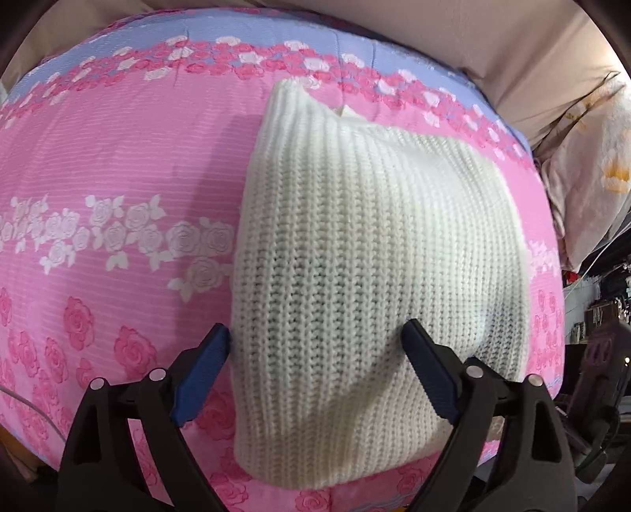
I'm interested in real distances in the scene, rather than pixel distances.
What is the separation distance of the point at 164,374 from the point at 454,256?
0.150m

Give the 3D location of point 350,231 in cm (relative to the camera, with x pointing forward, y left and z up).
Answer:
(10.8, -1.6, 1.1)

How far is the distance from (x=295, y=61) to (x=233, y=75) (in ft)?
0.292

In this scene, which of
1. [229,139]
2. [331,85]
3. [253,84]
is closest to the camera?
[229,139]

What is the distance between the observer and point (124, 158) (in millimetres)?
150

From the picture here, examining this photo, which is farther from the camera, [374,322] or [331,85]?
[331,85]

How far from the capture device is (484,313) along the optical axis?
0.122 m

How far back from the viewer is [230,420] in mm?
124

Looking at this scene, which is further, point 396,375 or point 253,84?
point 253,84

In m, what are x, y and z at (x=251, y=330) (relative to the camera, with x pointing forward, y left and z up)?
(0.102, 0.028, -0.033)

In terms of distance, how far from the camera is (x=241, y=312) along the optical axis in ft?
0.348

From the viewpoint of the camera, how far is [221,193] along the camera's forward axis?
0.168m

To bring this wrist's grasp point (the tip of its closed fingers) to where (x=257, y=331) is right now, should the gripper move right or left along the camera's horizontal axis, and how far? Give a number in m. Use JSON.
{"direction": "left", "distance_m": 0.025}

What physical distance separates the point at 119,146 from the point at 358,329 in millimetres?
243

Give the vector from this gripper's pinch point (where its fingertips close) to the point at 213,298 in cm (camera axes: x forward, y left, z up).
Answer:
(1.6, 6.5, 0.6)

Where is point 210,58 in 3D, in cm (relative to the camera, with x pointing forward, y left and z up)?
(20.8, 13.2, 24.8)

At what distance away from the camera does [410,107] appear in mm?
270

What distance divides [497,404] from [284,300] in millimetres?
92

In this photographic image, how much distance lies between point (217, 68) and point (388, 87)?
0.756ft

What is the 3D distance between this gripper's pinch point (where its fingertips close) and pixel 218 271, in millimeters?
72

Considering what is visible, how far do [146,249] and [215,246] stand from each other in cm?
5.3

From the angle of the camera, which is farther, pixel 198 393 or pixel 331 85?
pixel 331 85

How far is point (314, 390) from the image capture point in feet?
0.317

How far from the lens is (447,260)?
0.120 m

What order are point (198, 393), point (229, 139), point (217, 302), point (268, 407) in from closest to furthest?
point (198, 393) → point (268, 407) → point (217, 302) → point (229, 139)

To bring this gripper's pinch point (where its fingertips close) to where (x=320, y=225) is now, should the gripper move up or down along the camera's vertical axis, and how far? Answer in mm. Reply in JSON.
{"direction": "up", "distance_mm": 48}

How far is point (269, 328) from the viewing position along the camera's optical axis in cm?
10.0
